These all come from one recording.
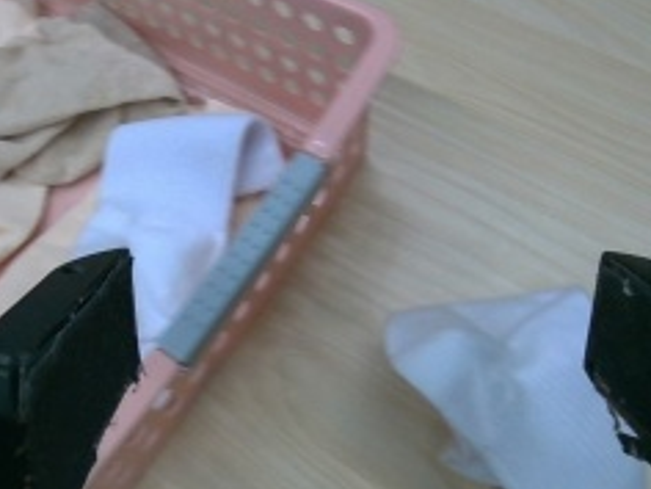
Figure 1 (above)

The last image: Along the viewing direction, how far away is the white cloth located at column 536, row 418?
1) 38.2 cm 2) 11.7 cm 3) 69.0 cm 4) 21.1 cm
4

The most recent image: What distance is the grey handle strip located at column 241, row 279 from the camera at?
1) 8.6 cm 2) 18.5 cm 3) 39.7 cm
2

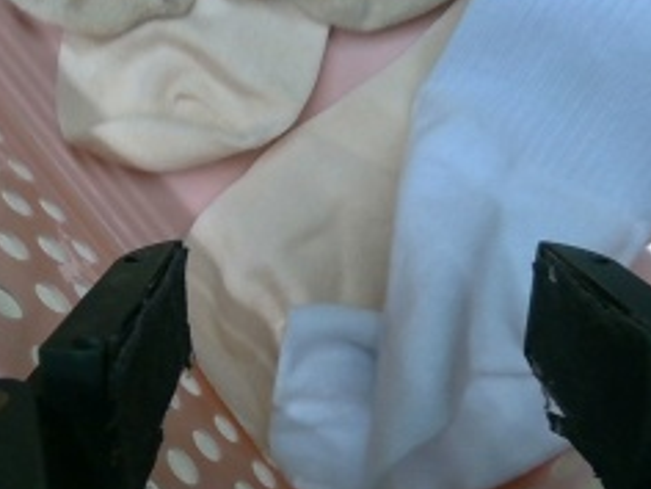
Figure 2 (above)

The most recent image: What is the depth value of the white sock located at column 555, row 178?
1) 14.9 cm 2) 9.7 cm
1

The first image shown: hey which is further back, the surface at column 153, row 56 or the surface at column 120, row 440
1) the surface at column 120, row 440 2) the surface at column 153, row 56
2

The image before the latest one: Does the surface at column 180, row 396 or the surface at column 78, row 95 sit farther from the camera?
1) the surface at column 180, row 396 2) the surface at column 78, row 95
2

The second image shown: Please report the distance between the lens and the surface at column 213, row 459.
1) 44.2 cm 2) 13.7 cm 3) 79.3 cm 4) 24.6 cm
2

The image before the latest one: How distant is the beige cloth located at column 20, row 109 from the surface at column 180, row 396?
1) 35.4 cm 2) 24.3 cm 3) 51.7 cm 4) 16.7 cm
4

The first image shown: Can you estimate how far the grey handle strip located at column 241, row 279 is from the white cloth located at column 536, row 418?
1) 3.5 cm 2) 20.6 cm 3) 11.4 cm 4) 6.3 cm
3

